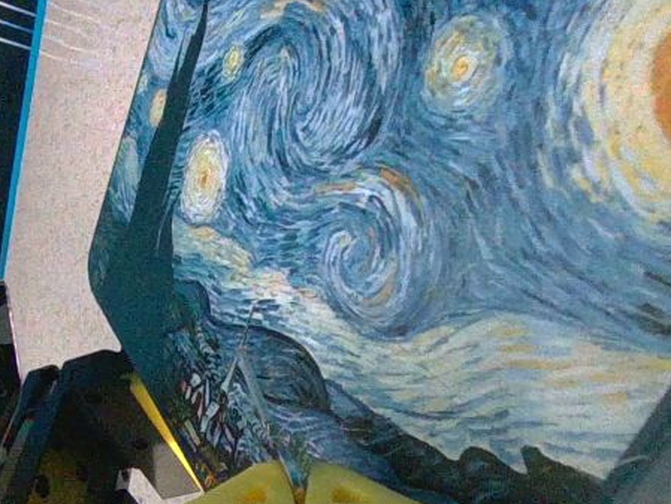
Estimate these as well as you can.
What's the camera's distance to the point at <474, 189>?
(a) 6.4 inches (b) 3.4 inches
b
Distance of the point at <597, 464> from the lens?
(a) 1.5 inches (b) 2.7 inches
b
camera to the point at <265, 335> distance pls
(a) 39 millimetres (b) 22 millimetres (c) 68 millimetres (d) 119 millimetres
d
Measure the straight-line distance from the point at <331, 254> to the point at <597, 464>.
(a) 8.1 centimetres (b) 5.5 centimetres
b
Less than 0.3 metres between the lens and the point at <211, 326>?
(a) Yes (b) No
a
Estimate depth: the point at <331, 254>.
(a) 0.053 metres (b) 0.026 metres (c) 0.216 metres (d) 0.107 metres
d
